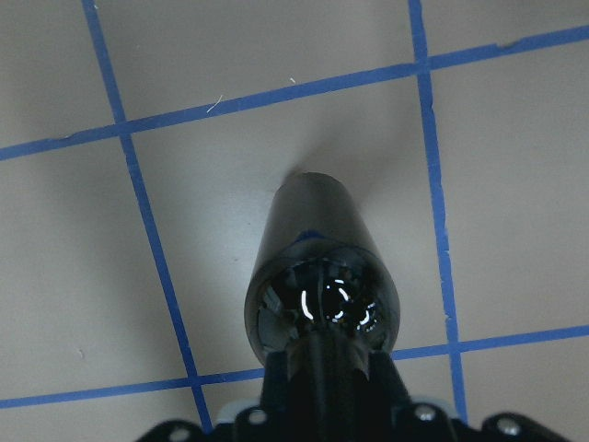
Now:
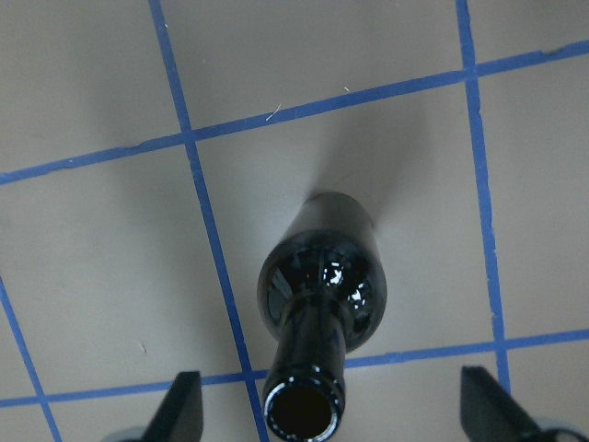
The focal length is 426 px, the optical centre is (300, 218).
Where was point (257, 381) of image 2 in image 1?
[203, 387]
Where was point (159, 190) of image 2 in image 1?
[93, 186]
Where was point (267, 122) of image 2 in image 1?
[208, 113]
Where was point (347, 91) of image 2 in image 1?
[293, 83]
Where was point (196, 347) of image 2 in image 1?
[138, 352]
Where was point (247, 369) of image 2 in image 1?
[192, 374]
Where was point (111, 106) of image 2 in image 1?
[37, 93]
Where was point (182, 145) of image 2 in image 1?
[116, 138]
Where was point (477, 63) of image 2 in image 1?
[429, 55]
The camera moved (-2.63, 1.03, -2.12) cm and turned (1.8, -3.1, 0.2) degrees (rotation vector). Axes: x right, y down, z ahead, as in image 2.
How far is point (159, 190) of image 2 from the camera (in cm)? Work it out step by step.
In image 1: (93, 186)
Lens distortion: small
With the camera's turn undone = (93, 186) rotated by (-1.8, 3.1, -0.2) degrees = (121, 201)
Disparity in x = 121 - 159 = -38 px
Pixels from centre = 121 - 300 = -179 px
Depth = (focal length · move right - pixels from centre · move ahead) / disparity = (426 · (-2.63) - (-179) · (-2.12)) / (-38) = (-1120.38 - 379.48) / (-38) = -1499.86 / (-38) = 39.5 cm
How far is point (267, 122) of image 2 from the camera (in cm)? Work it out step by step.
In image 1: (208, 113)
Lens distortion: small
With the camera's turn undone = (208, 113) rotated by (-1.8, 3.1, -0.2) degrees = (232, 128)
Disparity in x = 232 - 267 = -35 px
Pixels from centre = 232 - 300 = -68 px
Depth = (focal length · move right - pixels from centre · move ahead) / disparity = (426 · (-2.63) - (-68) · (-2.12)) / (-35) = (-1120.38 - 144.16) / (-35) = -1264.54 / (-35) = 36.1 cm
